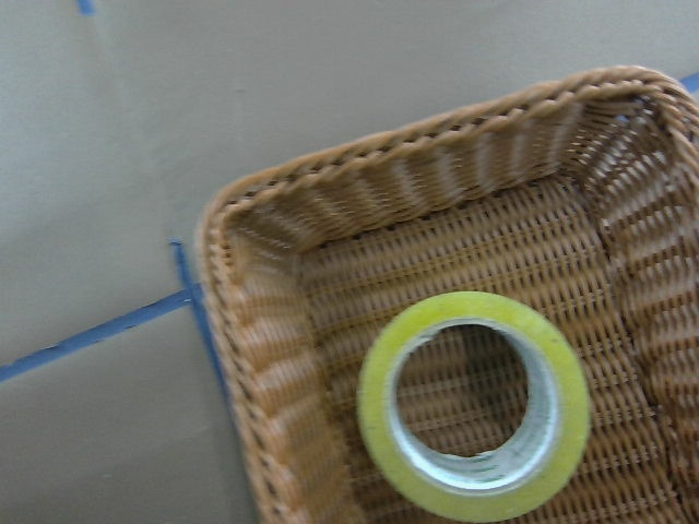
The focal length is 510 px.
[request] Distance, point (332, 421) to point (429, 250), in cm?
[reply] 11.4
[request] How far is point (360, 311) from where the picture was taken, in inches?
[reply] 11.7
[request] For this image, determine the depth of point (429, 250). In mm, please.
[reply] 295
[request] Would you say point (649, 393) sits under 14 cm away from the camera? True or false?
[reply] False.
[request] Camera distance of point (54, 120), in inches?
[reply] 13.6
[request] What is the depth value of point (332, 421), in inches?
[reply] 11.5
